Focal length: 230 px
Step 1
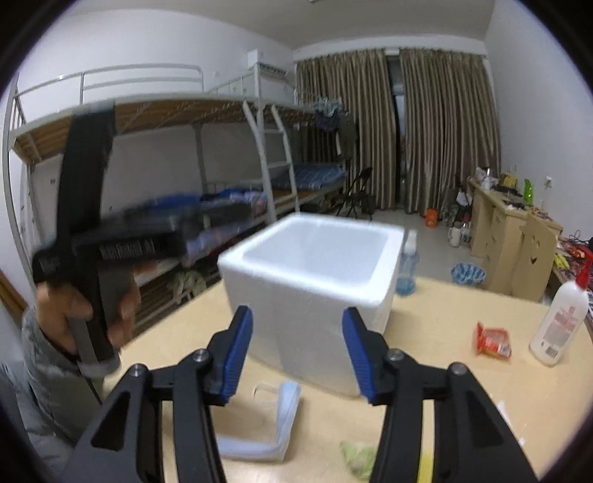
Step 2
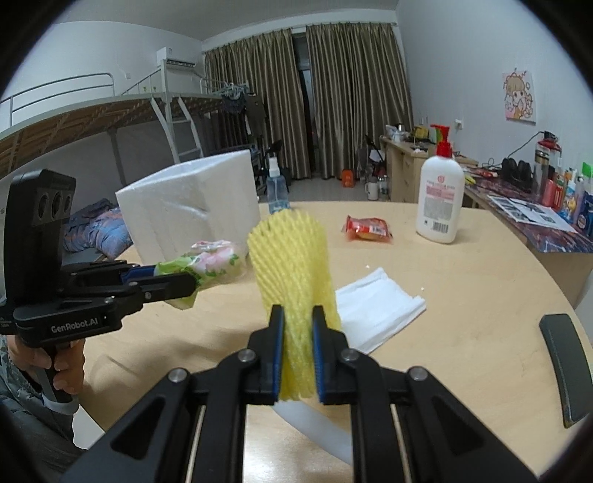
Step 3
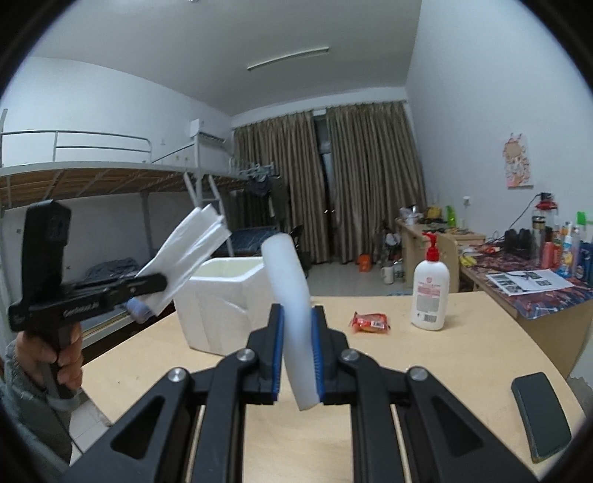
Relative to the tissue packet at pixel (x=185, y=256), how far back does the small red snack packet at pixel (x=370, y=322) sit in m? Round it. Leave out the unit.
0.23
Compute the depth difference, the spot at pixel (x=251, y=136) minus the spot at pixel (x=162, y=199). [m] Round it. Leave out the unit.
1.29
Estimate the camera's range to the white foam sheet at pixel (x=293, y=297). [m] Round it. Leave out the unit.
0.12
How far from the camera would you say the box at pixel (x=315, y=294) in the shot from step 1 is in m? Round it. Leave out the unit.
0.19
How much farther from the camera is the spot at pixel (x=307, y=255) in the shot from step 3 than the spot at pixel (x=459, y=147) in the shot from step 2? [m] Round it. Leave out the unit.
2.20
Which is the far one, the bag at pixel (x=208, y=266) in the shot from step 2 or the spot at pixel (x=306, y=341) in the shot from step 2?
bag at pixel (x=208, y=266) in the shot from step 2
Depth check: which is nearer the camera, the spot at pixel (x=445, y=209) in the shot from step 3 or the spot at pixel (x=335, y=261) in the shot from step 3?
spot at pixel (x=445, y=209) in the shot from step 3
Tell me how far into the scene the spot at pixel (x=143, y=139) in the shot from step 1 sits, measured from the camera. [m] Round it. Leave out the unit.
1.64
